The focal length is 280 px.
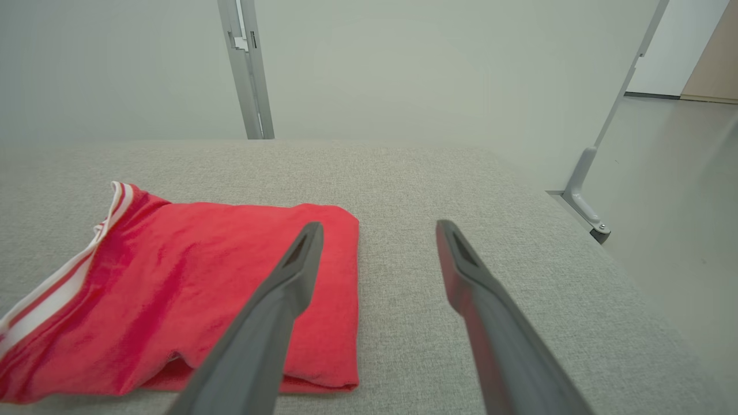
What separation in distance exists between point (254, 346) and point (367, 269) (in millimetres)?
184

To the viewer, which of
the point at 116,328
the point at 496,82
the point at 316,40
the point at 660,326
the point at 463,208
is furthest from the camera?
the point at 496,82

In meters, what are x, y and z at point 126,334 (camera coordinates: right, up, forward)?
(-0.143, -0.076, 0.162)

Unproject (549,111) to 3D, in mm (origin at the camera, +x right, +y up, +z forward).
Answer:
(516, 271, 797)

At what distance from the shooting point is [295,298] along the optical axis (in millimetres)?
80

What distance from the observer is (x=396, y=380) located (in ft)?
0.59

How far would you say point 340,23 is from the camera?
0.65 m

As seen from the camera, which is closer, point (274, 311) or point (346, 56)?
point (274, 311)

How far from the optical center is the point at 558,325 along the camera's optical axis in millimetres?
215

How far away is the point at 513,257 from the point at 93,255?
0.34m

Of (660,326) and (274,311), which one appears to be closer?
(274,311)

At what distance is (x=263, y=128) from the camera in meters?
0.79

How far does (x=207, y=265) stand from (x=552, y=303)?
267 mm

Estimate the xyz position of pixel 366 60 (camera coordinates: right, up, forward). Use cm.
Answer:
(-0.3, 36.3, 70.0)

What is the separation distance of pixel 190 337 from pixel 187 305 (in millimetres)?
26

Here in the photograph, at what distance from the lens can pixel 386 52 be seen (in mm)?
691

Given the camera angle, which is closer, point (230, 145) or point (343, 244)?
point (343, 244)

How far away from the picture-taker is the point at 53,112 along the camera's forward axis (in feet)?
2.30

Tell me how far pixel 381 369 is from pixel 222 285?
11.7 centimetres

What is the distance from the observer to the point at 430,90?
74.9 cm

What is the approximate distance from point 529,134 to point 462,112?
227mm

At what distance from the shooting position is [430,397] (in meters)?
0.17

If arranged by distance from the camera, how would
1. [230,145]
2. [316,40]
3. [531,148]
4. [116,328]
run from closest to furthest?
[116,328] → [230,145] → [316,40] → [531,148]
